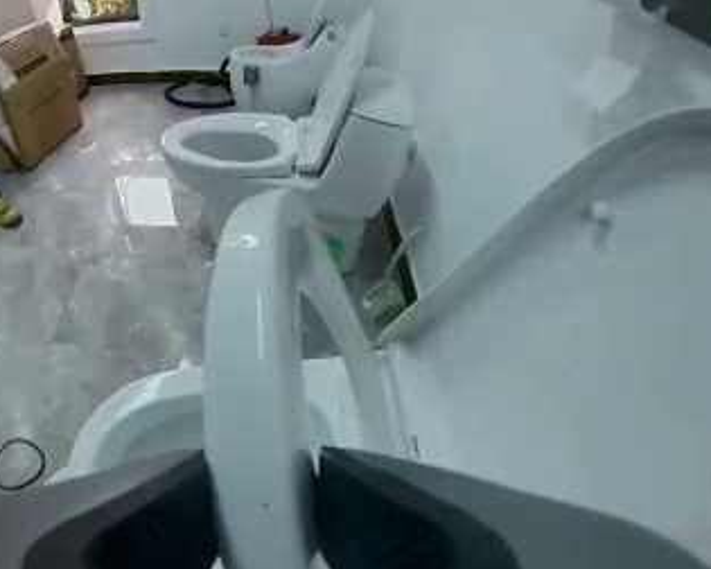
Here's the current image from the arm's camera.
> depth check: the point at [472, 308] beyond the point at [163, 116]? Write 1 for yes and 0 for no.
0
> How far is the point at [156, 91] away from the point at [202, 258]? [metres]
1.79 metres
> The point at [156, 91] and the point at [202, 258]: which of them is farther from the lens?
The point at [156, 91]
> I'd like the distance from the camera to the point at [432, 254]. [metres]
1.07 metres
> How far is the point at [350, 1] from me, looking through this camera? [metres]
1.91 metres
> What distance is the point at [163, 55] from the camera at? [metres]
1.96 metres
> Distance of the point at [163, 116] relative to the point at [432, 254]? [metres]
1.86 metres
